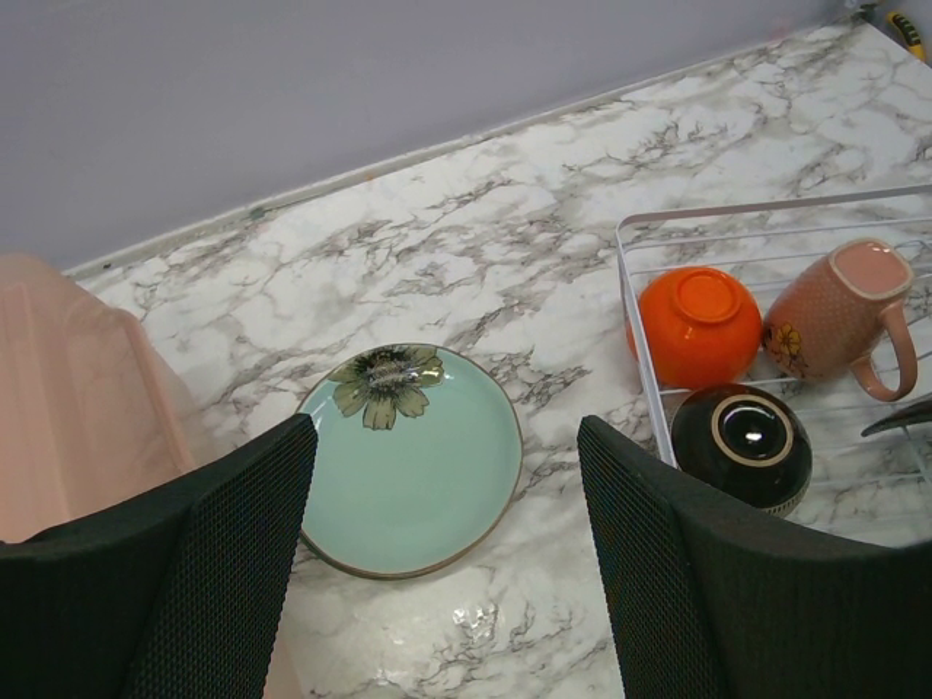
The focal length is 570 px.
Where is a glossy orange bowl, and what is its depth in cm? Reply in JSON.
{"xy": [701, 316], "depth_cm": 44.3}
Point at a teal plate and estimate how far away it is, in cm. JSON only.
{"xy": [418, 450], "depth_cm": 48.0}
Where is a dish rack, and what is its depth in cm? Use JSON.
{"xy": [868, 494], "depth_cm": 44.5}
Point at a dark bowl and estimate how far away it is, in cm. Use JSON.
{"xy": [739, 440], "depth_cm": 38.9}
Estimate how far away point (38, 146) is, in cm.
53.8
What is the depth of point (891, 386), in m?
0.49
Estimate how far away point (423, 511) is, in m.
0.45
